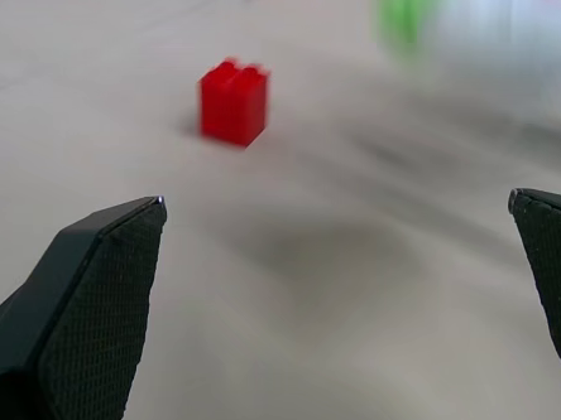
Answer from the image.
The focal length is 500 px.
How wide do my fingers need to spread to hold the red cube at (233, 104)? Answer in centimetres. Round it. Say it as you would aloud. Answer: Four centimetres.
